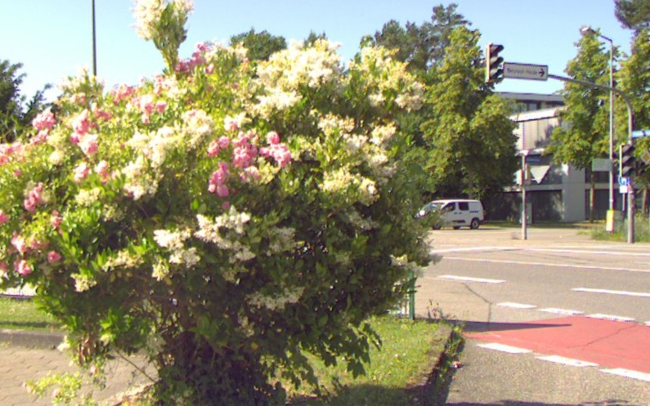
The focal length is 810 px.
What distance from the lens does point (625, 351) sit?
8.29 m

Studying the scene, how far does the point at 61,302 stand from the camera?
11.2 feet

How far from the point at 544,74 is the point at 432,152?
3108 centimetres

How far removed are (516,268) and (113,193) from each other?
13734mm

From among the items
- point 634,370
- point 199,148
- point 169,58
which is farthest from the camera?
point 634,370

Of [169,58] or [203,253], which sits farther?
[169,58]

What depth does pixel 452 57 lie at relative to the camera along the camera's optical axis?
5691 cm

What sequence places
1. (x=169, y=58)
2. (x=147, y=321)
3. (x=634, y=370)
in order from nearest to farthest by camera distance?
(x=169, y=58), (x=147, y=321), (x=634, y=370)

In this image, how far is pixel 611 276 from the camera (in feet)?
47.1

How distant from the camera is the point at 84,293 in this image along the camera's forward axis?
3.56 metres

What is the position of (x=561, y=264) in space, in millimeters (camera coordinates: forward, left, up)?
(16905, -4412, -1147)

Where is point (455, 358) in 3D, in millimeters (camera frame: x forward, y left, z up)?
(7723, -1133, -1359)

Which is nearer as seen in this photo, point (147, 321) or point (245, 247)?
point (245, 247)

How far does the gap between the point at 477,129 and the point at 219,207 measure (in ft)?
175

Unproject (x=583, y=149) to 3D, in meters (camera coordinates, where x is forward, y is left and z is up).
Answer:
(62.66, -17.73, 3.63)

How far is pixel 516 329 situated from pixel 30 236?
706 centimetres

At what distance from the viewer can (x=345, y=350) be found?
286 inches

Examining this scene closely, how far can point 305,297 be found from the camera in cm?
384

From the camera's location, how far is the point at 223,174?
3.40m

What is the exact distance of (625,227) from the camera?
37225mm

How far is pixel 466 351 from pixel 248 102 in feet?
15.9

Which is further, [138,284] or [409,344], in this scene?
[409,344]

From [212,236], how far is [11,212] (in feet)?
3.28
